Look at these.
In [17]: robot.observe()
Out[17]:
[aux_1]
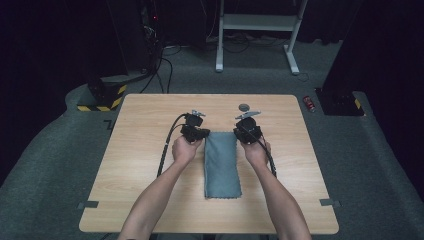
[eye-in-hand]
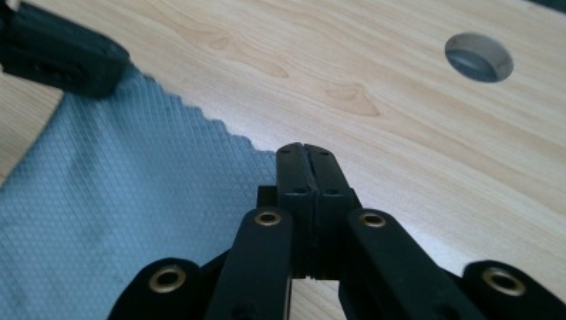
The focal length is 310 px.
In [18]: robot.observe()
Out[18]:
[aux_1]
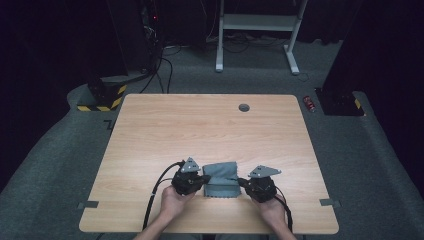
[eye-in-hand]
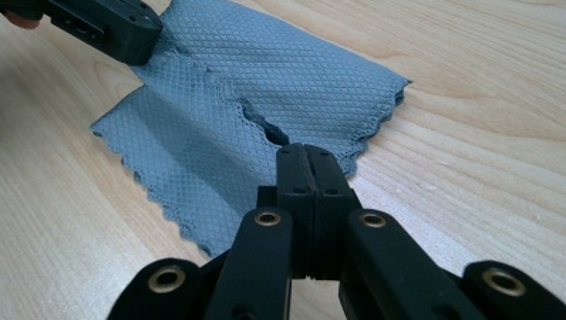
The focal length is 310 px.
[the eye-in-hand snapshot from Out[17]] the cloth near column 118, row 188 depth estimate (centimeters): 14.8
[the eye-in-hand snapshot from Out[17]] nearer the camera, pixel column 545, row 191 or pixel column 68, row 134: pixel column 68, row 134
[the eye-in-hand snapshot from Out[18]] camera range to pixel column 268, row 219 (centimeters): 7.1
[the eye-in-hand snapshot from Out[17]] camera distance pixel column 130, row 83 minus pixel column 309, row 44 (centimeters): -10.1
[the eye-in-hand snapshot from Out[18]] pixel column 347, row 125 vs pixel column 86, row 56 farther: pixel column 86, row 56
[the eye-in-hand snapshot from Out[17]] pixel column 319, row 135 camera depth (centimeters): 19.8
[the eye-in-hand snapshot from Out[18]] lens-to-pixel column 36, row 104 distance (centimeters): 19.0
